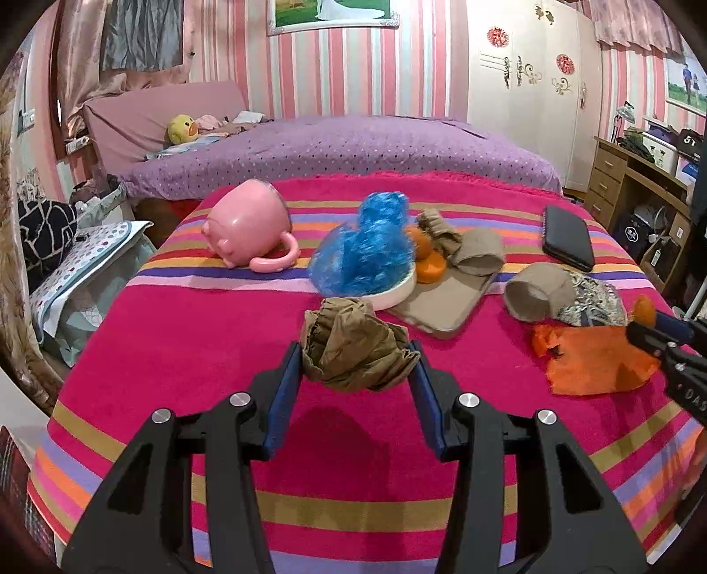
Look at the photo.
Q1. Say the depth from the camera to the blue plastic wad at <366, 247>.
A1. It's 18 centimeters away.

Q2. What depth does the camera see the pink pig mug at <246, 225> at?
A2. Roughly 23 centimeters from the viewpoint.

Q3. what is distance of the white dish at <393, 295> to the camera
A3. That's 20 centimeters.

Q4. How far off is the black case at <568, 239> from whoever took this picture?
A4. Roughly 28 centimeters.

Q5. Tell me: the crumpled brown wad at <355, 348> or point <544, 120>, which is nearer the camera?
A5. Closer: the crumpled brown wad at <355, 348>

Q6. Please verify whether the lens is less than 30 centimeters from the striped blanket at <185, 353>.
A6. Yes.

